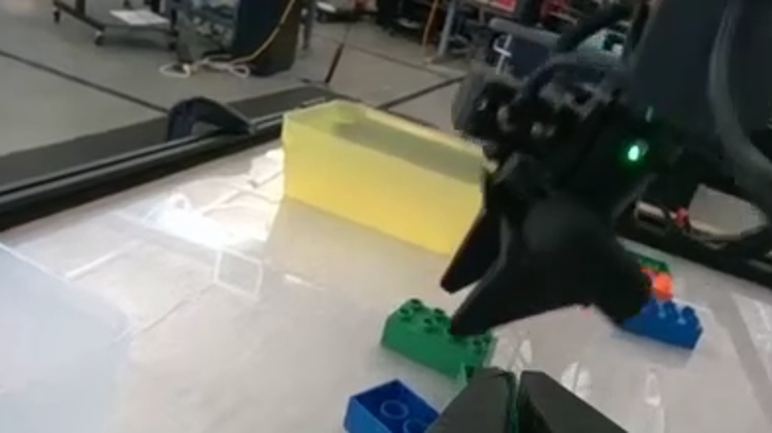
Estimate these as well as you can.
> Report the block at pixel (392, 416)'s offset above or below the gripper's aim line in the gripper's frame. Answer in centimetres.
10.6 centimetres down
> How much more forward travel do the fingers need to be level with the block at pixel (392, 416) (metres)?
roughly 0.165 metres
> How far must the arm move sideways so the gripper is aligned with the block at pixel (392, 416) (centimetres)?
4.1 centimetres to the left
